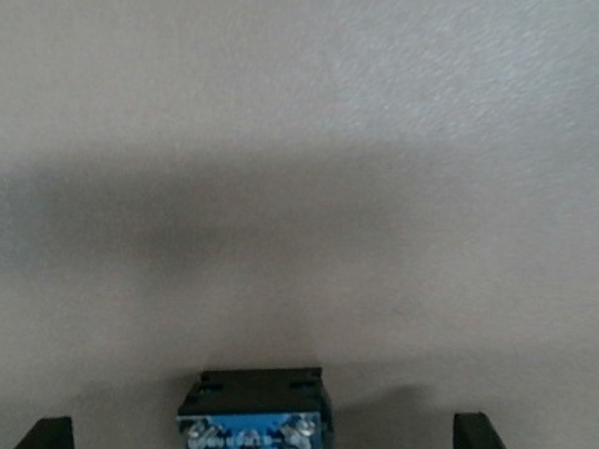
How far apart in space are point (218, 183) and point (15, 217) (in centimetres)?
5.3

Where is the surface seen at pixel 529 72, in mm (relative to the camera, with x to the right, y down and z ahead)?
(55, -37, 152)

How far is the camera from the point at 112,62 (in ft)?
0.516

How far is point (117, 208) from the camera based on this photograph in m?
0.162

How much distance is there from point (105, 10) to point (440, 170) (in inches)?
3.57

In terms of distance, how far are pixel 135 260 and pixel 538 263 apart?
0.329ft

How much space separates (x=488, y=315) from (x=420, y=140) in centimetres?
4.7

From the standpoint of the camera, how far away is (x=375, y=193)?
0.158 metres

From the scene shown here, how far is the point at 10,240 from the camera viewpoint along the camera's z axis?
16.5 cm

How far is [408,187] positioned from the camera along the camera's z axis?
0.157 metres

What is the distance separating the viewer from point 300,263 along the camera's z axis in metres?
0.161

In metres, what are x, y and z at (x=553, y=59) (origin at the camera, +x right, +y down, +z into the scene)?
(0.061, -0.040, 0.151)

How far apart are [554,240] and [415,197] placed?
3.6cm

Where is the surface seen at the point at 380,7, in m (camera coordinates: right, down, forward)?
(0.019, -0.052, 0.152)

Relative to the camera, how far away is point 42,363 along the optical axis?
0.169 meters

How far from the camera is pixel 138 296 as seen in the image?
0.541 ft

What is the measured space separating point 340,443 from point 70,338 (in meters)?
0.074

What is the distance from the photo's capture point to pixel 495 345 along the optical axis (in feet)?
0.529
